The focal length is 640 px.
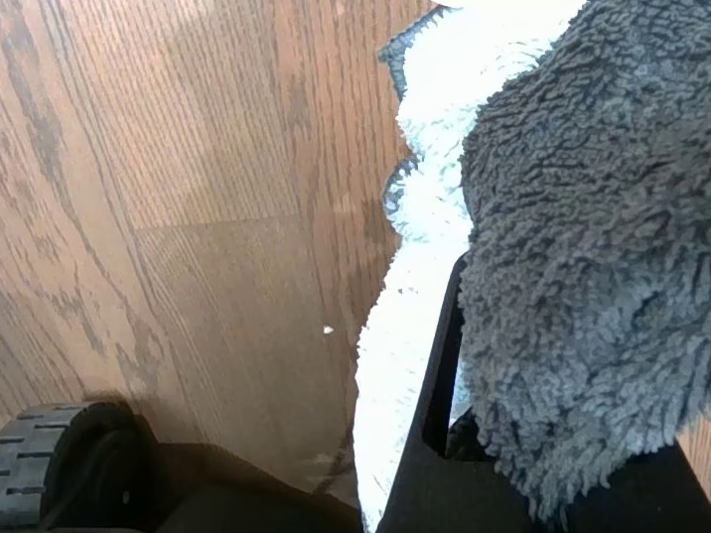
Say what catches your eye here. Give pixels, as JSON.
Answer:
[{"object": "cloth", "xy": [655, 202]}]

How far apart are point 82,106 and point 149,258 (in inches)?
4.33

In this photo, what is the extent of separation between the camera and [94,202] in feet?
1.588

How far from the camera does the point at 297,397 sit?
518 mm

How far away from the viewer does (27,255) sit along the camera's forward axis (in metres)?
0.509

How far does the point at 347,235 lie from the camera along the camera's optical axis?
1.506 ft

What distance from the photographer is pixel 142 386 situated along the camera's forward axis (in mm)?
539

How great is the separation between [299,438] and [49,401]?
0.202 metres

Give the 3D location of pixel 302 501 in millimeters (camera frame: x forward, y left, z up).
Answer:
(541, 42, -198)

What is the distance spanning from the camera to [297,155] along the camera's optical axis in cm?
44.4

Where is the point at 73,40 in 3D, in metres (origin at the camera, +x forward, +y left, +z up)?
(0.443, 0.174, 0.143)

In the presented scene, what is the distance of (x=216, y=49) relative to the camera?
1.407ft

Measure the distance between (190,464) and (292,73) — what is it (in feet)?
1.102

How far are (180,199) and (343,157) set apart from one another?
0.120 meters

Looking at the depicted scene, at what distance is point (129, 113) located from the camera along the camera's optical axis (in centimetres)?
45.5
